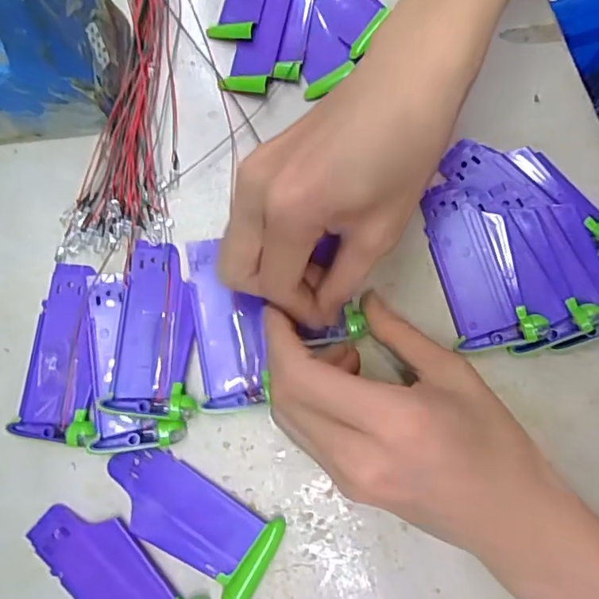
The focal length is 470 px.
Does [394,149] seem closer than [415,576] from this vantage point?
Yes

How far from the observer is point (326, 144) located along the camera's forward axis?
0.578 ft

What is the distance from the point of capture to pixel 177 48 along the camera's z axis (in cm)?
27.8

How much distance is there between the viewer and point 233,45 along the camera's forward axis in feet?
0.90

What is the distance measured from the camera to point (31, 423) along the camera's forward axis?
23.5cm

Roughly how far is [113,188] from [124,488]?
0.513 ft

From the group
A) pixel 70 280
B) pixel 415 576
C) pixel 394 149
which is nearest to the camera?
pixel 394 149

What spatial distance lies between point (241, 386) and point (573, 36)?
38.5 cm

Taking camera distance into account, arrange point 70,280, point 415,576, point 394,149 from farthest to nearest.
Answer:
point 70,280
point 415,576
point 394,149

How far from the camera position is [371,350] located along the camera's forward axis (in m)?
0.24

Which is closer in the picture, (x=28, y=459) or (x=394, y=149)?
(x=394, y=149)

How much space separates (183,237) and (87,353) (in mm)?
77

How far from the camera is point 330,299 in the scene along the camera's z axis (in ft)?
0.72

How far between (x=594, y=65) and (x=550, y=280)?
0.28m

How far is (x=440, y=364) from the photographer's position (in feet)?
0.69

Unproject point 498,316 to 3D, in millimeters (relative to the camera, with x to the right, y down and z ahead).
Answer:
(100, 9, 240)

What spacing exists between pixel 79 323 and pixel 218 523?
4.81 inches

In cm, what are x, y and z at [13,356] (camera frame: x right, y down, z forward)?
(-14.9, 3.0, 24.8)

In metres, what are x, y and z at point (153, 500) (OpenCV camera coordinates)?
(-0.071, 0.098, 0.231)

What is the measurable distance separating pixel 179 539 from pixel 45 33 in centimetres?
23.6

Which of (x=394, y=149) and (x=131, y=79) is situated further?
(x=131, y=79)

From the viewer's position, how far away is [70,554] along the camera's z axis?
0.739 feet

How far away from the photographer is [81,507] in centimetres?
23.5
